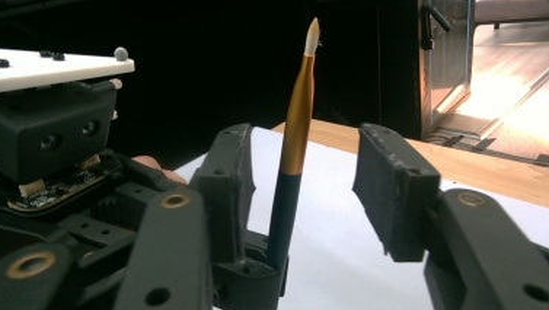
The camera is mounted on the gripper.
[INFO] the spot at (x=13, y=226) vs the spot at (x=143, y=40) nearer camera: The spot at (x=13, y=226)
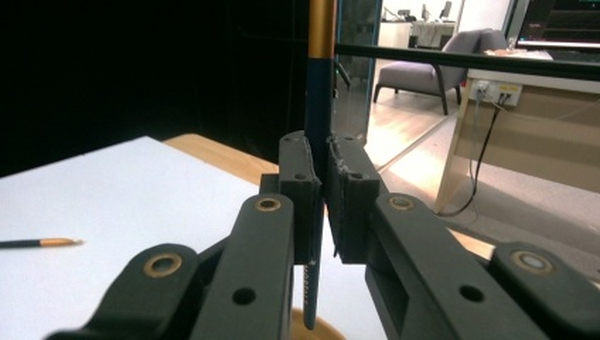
[INFO] the spot at (x=225, y=298) vs the spot at (x=99, y=98) nearer camera: The spot at (x=225, y=298)
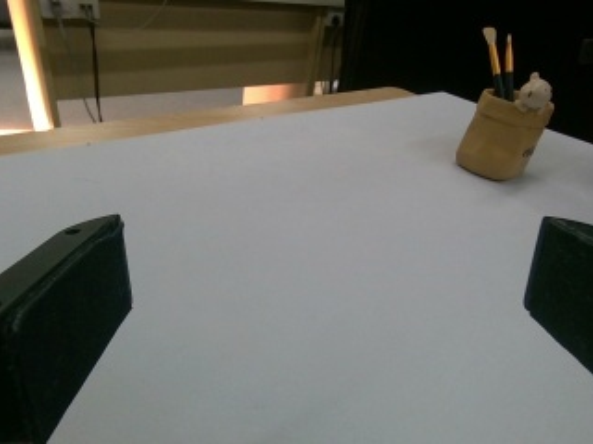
[INFO] the spot at (x=551, y=195) vs the spot at (x=108, y=73) nearer camera: The spot at (x=551, y=195)
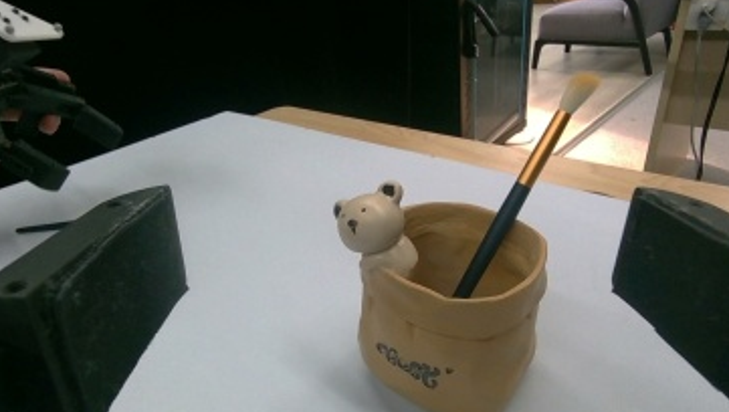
[INFO] the spot at (x=322, y=114) vs the spot at (x=610, y=3) nearer camera: The spot at (x=322, y=114)
